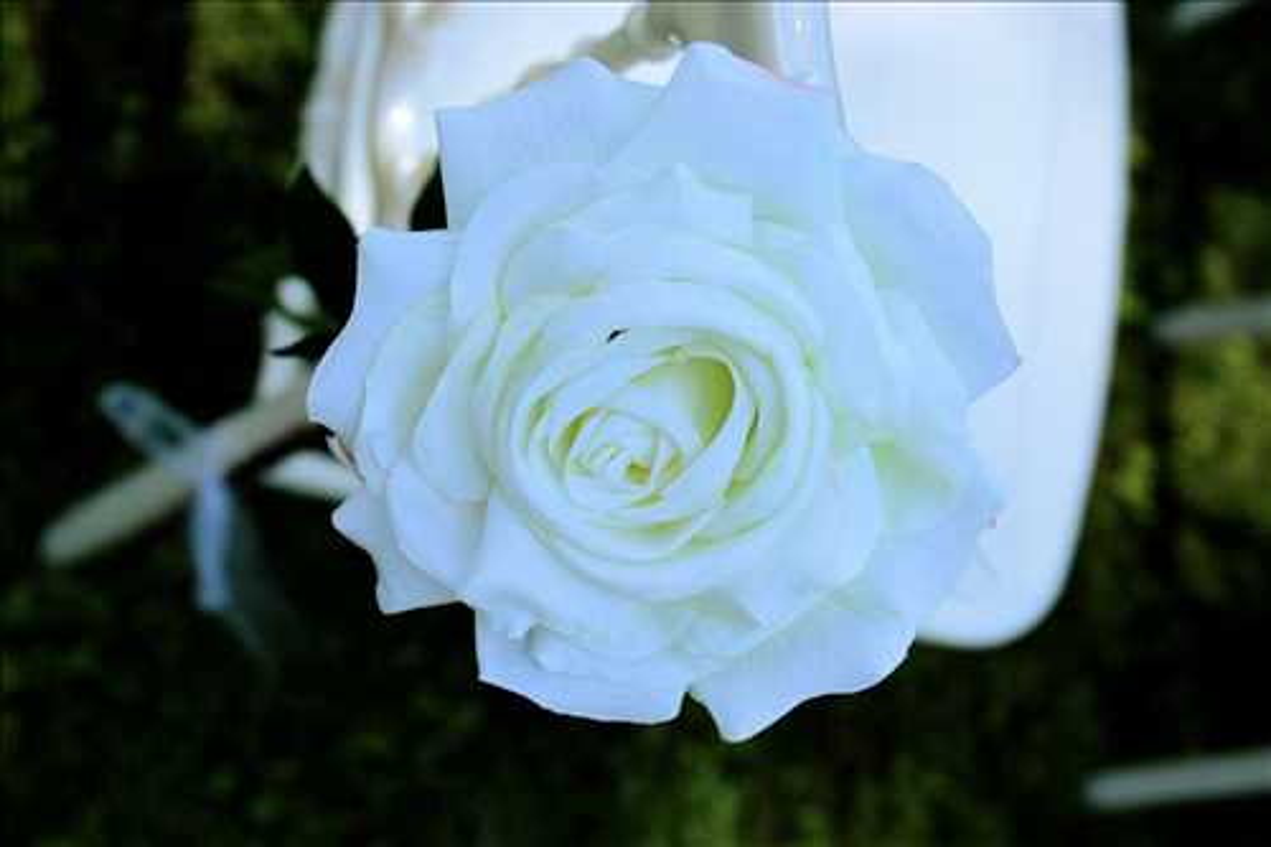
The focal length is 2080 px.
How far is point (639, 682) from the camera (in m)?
0.32
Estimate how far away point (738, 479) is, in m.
0.31
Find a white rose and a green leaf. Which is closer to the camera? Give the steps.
White rose: pixel (672, 398), depth ≈ 30.6 cm
Green leaf: pixel (321, 245), depth ≈ 43.6 cm
Compare the depths: 30.6 < 43.6
Answer: white rose
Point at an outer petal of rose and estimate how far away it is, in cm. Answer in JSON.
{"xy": [931, 260], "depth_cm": 31.4}
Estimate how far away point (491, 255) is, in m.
0.31
